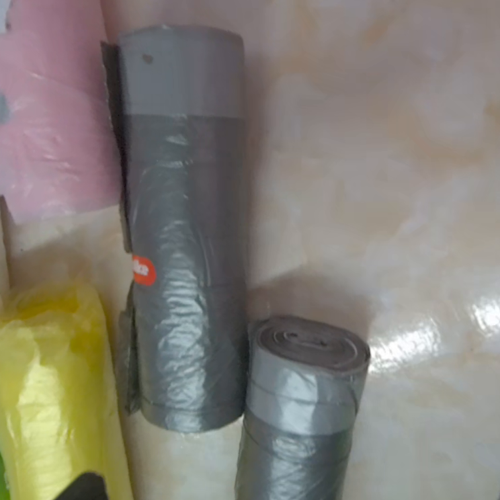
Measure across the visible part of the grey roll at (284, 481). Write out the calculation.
Actual size ≈ 4.4 cm
Edges: (237, 477), (342, 488)
Apparent size = √((342 - 237)² + (488 - 477)²) = 106 px
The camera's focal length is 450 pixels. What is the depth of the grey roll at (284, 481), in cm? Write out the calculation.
Distance from the camera = focal length × actual size / apparent size = 450 × 4.4 / 106 = 18.7 cm
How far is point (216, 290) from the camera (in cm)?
17.8
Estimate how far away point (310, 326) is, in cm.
20.2
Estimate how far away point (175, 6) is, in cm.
19.0
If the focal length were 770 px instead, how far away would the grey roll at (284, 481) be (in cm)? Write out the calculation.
Distance from the camera = focal length × actual size / apparent size = 770 × 4.4 / 106 = 32.0 cm
